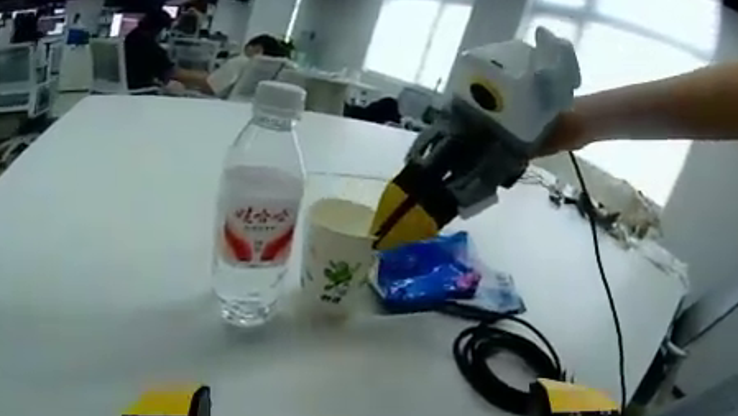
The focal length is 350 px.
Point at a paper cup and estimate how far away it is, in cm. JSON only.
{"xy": [337, 247], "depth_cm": 25.6}
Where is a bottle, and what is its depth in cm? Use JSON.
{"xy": [262, 184], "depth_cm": 20.1}
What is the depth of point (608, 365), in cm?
33.6
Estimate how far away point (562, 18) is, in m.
2.090
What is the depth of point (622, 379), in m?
0.316
